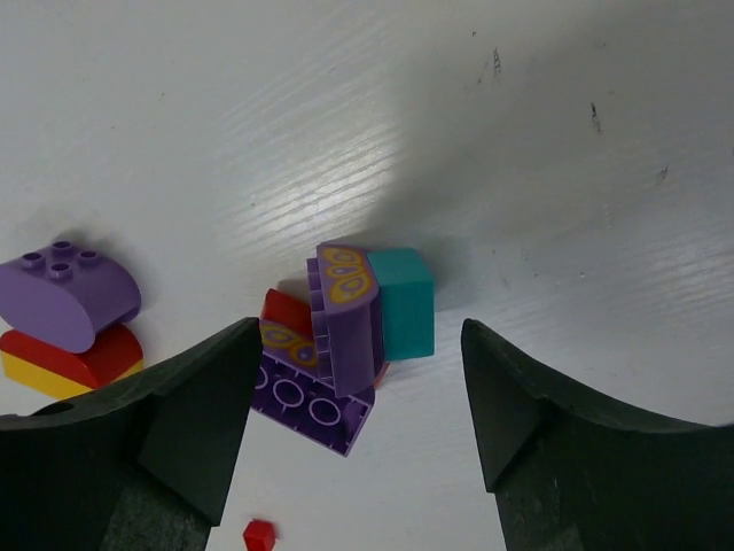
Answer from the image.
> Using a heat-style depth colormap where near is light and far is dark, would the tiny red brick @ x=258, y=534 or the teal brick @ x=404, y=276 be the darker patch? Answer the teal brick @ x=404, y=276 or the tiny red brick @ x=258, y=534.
the tiny red brick
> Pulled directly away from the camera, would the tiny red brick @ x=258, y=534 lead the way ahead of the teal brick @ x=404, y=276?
yes
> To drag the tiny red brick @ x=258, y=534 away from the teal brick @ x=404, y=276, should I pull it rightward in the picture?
no
